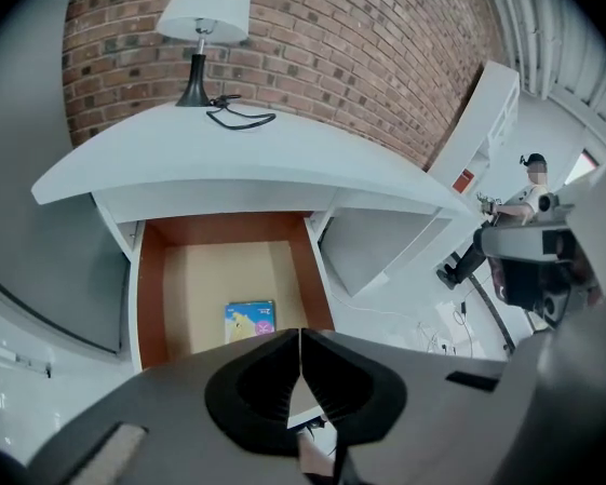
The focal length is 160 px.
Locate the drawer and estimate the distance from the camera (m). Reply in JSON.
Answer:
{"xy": [191, 290], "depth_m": 0.261}

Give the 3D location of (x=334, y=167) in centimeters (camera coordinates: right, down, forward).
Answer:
(3.3, -7.9, 16.5)

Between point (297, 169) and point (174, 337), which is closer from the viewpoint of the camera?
point (297, 169)

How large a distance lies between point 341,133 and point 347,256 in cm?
66.2

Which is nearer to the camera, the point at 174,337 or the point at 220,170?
the point at 220,170

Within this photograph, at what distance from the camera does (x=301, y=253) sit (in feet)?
1.070

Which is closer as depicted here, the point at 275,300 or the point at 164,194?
the point at 164,194

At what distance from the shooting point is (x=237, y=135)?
0.524ft

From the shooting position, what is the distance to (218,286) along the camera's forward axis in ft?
0.935

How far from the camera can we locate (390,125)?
80.0 centimetres

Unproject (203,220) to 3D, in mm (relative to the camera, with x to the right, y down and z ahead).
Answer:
(-165, -37, 246)

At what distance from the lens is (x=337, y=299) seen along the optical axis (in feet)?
3.033

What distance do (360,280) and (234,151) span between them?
0.902m

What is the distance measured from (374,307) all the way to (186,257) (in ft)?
3.453

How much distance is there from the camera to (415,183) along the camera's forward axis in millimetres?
315

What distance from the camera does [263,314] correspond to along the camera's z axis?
0.278 meters

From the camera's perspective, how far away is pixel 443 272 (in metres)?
1.520

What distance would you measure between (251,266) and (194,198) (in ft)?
0.649
